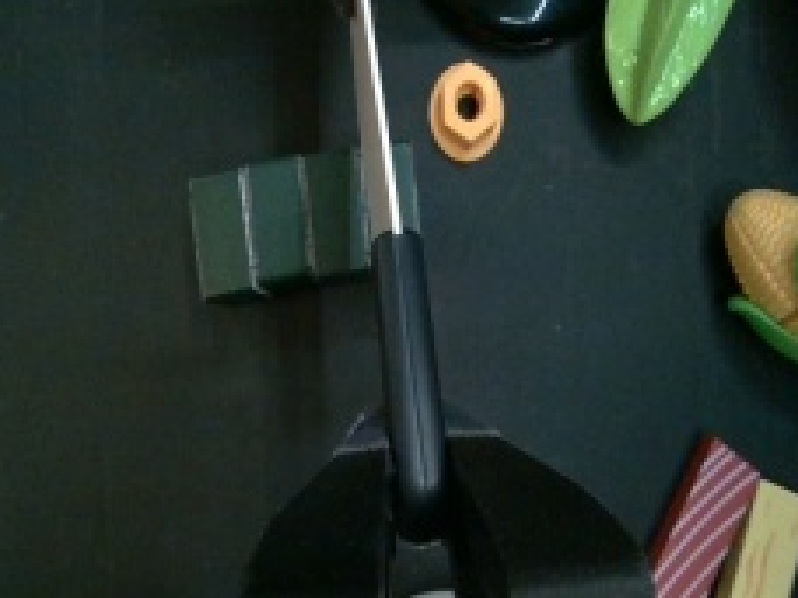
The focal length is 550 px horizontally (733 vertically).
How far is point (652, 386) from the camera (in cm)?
24.4
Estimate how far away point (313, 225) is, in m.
0.20
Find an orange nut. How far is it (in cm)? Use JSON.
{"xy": [467, 103], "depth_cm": 24.1}
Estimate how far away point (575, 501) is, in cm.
8.7
